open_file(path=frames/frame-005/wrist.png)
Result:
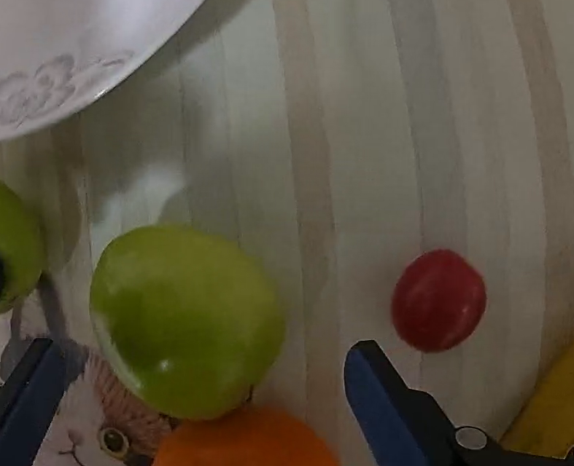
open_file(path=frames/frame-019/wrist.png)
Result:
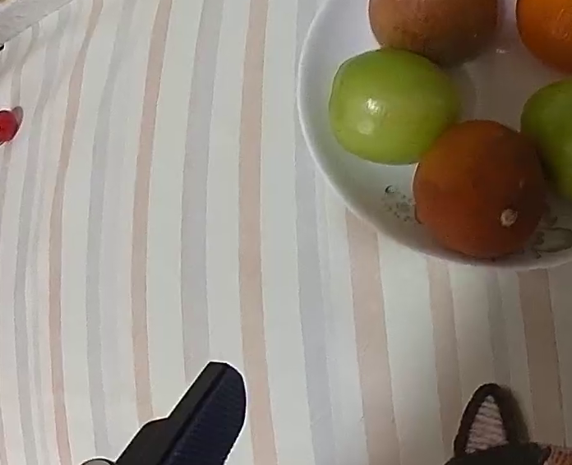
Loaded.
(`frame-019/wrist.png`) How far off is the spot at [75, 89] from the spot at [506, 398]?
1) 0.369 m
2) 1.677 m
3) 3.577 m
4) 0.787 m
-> 1)
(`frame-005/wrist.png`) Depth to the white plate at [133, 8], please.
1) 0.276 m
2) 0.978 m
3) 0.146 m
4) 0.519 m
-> 3)
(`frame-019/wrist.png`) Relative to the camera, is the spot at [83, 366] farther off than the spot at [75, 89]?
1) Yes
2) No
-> 2)
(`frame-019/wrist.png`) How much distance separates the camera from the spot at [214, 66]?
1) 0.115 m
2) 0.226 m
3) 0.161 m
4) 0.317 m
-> 4)
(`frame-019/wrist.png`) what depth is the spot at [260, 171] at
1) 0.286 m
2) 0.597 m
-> 1)
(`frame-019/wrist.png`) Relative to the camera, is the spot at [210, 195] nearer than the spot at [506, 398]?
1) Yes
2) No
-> 2)
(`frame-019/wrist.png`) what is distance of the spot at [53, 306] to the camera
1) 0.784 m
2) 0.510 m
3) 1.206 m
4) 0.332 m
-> 4)
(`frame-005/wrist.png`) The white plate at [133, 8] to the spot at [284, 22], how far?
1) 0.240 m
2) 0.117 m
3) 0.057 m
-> 3)
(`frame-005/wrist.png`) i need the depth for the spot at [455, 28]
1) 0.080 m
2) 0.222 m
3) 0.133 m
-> 3)
